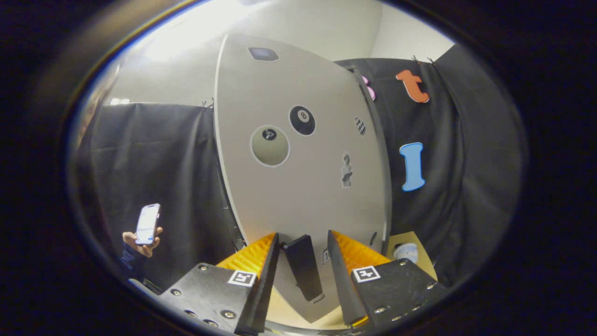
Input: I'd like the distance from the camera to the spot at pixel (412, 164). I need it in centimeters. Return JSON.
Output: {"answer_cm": 56.0}
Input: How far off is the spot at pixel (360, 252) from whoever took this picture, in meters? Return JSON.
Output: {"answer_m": 0.095}
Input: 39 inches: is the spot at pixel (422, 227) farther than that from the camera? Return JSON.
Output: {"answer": false}
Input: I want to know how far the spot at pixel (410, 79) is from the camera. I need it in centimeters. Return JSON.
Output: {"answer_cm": 45.5}
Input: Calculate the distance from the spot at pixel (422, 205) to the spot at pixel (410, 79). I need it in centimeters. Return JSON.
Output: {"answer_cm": 72.5}
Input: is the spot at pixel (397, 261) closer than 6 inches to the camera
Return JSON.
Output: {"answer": true}
